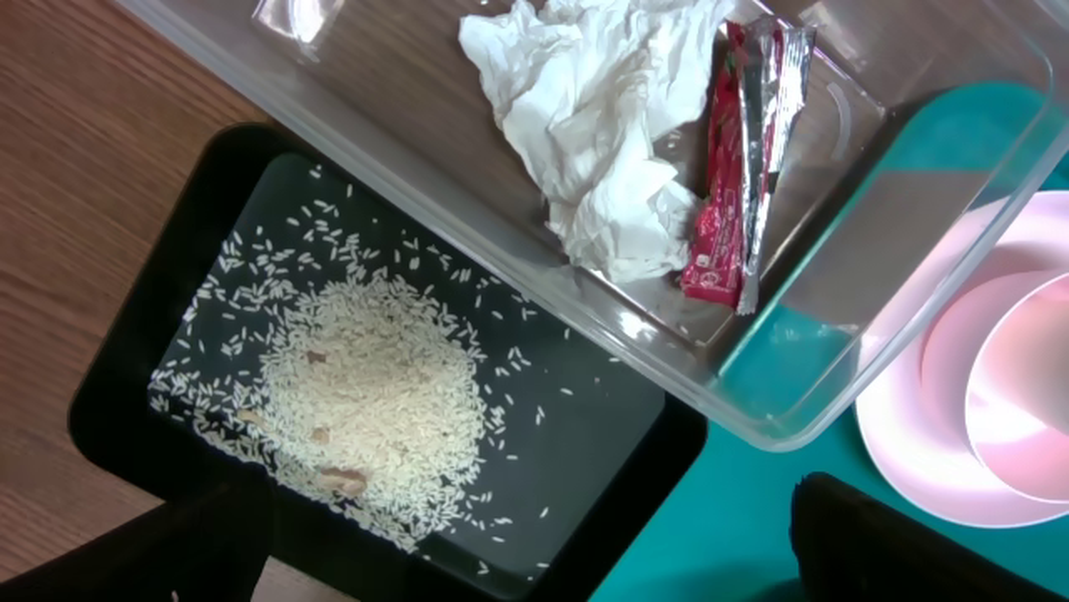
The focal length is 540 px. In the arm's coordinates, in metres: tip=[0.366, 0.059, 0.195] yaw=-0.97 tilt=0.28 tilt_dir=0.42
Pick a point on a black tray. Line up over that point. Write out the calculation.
Black tray: at (197, 221)
Going straight down, the gripper lands at: (515, 301)
Offset right in the picture ≈ -0.156 m
Offset up in the picture ≈ 0.041 m
Picture right, in the arm's axes = (cos(yaw), sin(yaw)) = (cos(-0.97), sin(-0.97)) = (0.565, -0.825)
Picture up, in the arm's axes = (-sin(yaw), cos(yaw)) = (0.825, 0.565)
Move = offset right × picture right + offset up × picture up = -0.156 × (0.565, -0.825) + 0.041 × (0.825, 0.565) = (-0.054, 0.152) m
Goal = tip + move = (0.366, 0.059) + (-0.054, 0.152) = (0.312, 0.211) m
Distance to move = √((-0.054)² + 0.152²) = 0.161 m
Lined up already (within 0.02 m)? 0.161 ≥ 0.02, so no
